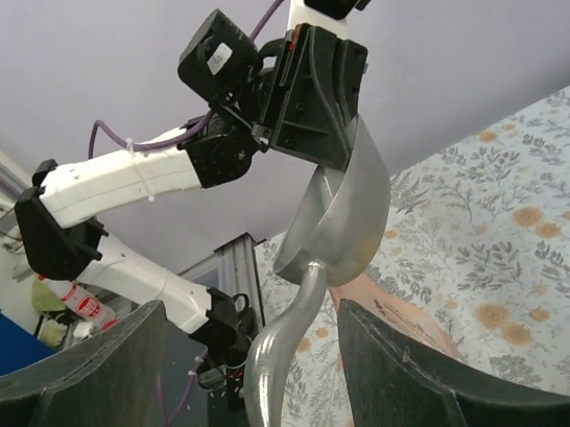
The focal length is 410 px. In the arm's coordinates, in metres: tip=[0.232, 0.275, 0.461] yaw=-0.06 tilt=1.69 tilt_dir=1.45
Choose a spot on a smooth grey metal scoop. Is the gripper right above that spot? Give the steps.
Smooth grey metal scoop: pixel (331, 243)
Going straight down, the gripper lands at: (286, 346)
Error right in the image ≈ 0.024 m
Error up in the image ≈ 0.059 m
Image right, in the arm's axes = (cos(yaw), sin(yaw)) = (cos(-0.06), sin(-0.06)) = (0.998, -0.060)
Image up, in the arm's axes = (-sin(yaw), cos(yaw)) = (0.060, 0.998)
Move = error right × image right + error up × image up = 0.024 × (0.998, -0.060) + 0.059 × (0.060, 0.998) = (0.027, 0.057) m
New position = tip + move = (0.232, 0.275) + (0.027, 0.057) = (0.259, 0.332) m
Length of the move = √(0.027² + 0.057²) = 0.063 m
Lined up (within 0.02 m)? 0.063 ≥ 0.02, so no
